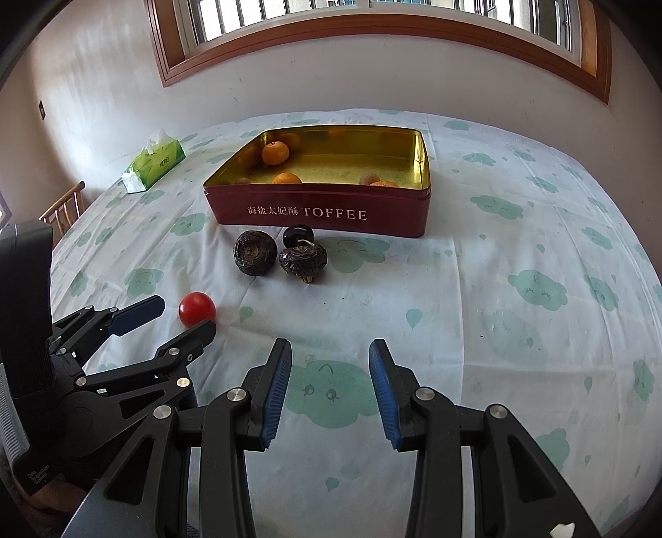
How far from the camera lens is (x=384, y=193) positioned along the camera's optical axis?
0.651ft

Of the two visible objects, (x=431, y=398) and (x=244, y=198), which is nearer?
(x=431, y=398)

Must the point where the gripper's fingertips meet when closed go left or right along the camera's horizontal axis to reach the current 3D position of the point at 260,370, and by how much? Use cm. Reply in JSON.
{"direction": "left", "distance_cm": 2.8}

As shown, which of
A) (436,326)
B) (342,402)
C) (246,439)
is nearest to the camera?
(246,439)

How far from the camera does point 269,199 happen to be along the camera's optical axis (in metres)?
0.230

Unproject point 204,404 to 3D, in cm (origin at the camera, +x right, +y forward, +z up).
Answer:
(-8.7, 14.7, -8.5)

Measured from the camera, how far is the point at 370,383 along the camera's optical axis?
5.91 inches

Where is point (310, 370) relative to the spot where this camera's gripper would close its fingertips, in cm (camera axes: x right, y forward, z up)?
(-1.4, 3.1, -2.2)

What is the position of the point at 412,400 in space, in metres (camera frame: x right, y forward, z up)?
(0.027, 0.073, -0.039)

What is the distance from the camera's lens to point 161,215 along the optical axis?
1.032 feet

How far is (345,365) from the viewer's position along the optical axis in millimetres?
160

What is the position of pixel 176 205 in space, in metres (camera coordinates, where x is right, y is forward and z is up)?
(-0.234, 0.326, 0.116)

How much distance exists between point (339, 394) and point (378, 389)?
0.062 metres

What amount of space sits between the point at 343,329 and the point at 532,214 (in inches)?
10.97

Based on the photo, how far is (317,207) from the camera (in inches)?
8.92

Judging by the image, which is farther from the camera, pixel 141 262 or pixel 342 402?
pixel 141 262

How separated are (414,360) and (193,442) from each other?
137mm

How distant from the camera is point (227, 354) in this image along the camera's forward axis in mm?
171

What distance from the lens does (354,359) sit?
162mm

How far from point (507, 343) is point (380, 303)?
0.104 metres

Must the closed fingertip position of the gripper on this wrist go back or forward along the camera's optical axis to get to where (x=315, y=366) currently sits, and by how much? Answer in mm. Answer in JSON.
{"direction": "forward", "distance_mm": 32}

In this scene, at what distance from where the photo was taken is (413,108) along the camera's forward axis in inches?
22.13

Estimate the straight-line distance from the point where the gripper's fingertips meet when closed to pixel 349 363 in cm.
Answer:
3.7

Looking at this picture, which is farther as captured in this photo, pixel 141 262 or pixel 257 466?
pixel 141 262

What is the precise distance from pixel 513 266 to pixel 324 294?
178 mm

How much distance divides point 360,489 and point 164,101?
1.239m

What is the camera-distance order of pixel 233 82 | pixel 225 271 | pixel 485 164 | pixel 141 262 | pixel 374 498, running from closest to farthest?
pixel 374 498 → pixel 225 271 → pixel 141 262 → pixel 485 164 → pixel 233 82
